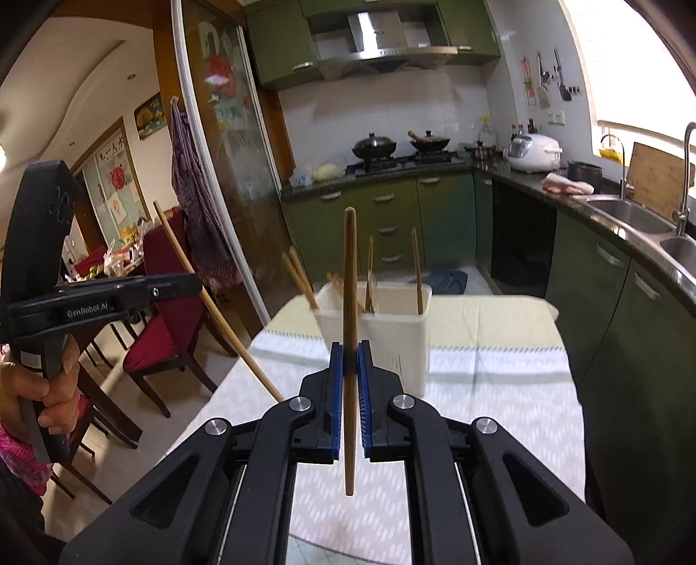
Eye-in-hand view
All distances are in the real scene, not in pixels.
distance from point (243, 252) to point (240, 168) is roughly 45.0 cm
The estimated depth of point (243, 252) from the camera is 116.7 cm.
A string stretched from point (160, 426) to point (252, 76) would measure 228.6 cm.
When point (365, 73) and point (160, 426) are compared by camera distance, the farther is point (365, 73).
Between point (240, 168) and point (530, 178), the one more in the foreground is point (530, 178).
The direct distance between point (365, 73) and point (190, 180) works out to 152.5 cm.
The estimated depth of point (252, 76) from the camera is 128.7 cm.
In this image, the depth of point (190, 180) is roughly 104.4 cm.
